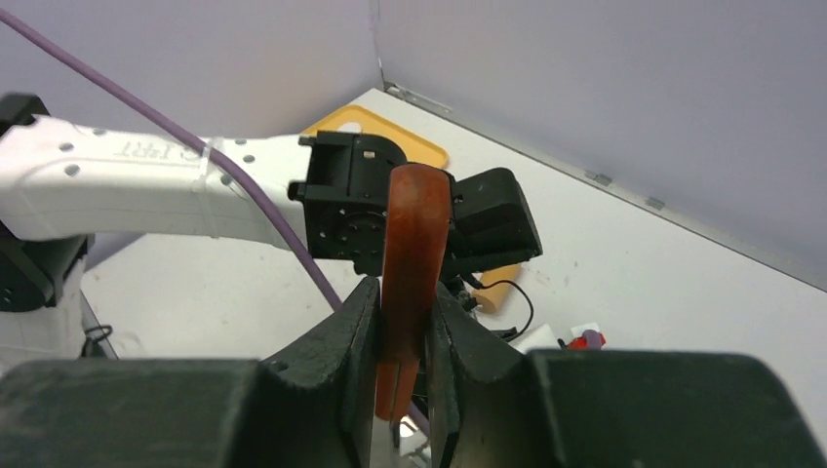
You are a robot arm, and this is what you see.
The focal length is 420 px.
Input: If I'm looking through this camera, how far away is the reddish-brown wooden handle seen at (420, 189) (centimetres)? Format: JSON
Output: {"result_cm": 10.0}
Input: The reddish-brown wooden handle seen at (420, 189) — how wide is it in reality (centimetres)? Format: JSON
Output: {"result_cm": 1.4}
